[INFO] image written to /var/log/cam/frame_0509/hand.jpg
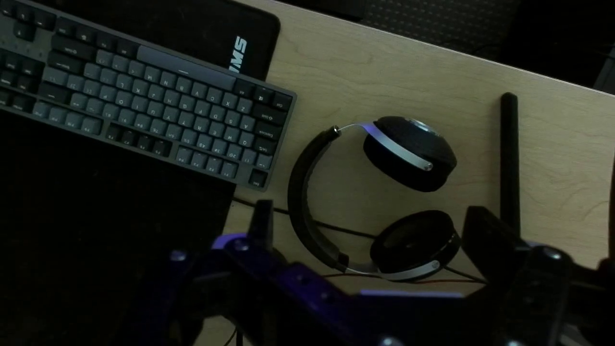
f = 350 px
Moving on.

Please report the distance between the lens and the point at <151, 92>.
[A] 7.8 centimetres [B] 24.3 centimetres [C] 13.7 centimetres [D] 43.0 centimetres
D
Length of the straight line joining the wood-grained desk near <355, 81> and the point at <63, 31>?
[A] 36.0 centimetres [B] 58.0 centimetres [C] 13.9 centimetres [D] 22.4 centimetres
A
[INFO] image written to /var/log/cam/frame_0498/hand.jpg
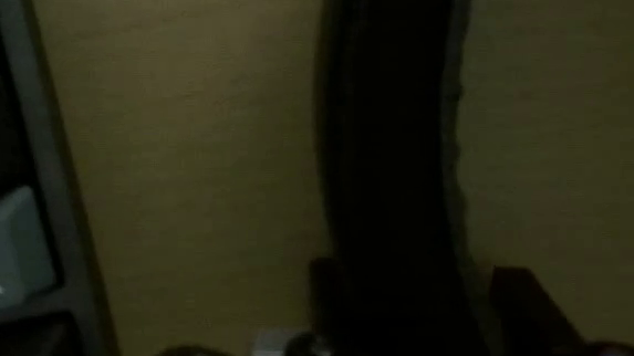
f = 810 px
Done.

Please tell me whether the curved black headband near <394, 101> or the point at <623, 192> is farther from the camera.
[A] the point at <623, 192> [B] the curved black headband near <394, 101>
A
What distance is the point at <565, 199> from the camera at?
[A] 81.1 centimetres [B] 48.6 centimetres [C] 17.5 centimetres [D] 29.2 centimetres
C
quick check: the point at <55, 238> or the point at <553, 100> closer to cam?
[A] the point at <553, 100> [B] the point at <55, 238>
B
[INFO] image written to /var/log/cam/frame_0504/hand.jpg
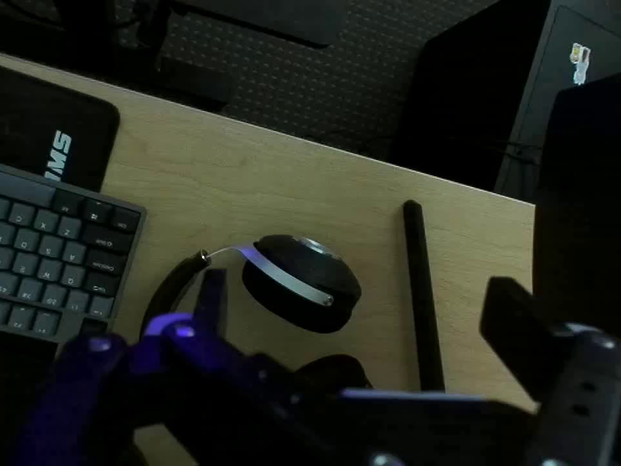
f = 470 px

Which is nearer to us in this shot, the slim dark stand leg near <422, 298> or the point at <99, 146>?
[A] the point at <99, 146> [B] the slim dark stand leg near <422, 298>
A
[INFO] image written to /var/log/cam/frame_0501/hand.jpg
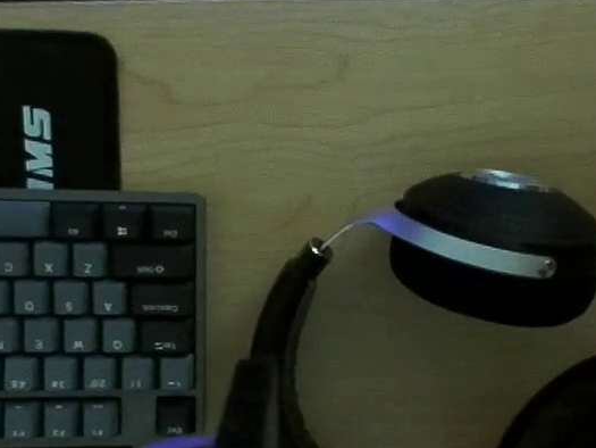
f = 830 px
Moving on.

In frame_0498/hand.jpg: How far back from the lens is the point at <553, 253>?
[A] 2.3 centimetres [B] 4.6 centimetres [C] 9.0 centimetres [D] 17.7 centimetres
D
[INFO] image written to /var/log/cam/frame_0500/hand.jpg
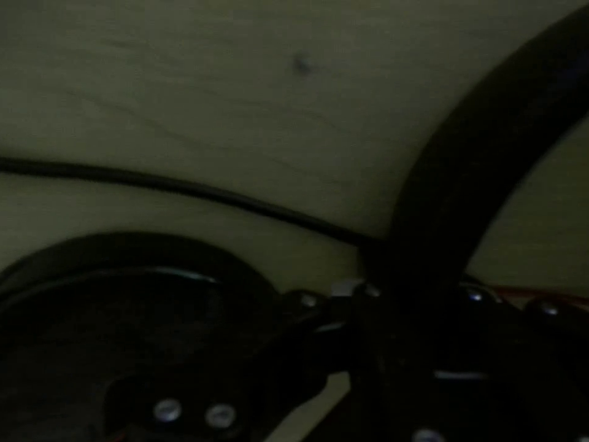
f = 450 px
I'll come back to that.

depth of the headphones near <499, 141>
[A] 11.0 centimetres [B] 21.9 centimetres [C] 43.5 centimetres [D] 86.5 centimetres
A
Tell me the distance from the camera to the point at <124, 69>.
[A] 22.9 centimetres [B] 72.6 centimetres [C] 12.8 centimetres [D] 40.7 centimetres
C
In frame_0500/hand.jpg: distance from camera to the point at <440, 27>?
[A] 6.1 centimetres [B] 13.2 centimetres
B
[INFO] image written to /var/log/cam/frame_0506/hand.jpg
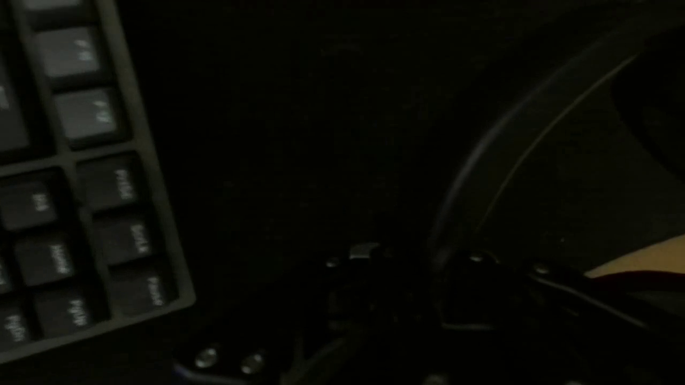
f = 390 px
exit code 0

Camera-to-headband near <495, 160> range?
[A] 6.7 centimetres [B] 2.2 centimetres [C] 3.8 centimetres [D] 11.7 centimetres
D
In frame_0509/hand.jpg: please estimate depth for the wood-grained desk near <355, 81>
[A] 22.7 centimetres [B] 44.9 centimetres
B
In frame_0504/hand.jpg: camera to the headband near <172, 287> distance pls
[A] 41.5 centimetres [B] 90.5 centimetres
A
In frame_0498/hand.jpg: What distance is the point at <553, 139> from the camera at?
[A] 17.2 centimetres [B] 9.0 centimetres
A
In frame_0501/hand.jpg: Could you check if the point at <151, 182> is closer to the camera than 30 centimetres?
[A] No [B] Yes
A
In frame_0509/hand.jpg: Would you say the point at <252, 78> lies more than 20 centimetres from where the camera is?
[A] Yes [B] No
A
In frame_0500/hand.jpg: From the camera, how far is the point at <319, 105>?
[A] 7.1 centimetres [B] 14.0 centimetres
B
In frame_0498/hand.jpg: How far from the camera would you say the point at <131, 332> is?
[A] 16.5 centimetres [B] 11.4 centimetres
A
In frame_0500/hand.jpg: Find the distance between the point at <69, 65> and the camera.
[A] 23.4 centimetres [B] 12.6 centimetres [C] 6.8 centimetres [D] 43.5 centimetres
B
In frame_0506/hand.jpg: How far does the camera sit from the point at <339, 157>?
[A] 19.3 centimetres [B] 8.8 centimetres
A
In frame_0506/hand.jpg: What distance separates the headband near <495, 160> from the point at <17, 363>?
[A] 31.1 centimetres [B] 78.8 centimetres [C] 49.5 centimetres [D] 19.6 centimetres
D
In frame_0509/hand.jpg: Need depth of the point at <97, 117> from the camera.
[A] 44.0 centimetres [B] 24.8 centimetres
A
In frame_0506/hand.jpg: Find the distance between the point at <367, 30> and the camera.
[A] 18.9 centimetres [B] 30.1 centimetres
A
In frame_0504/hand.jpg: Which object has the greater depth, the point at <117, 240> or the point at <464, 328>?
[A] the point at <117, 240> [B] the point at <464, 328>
B
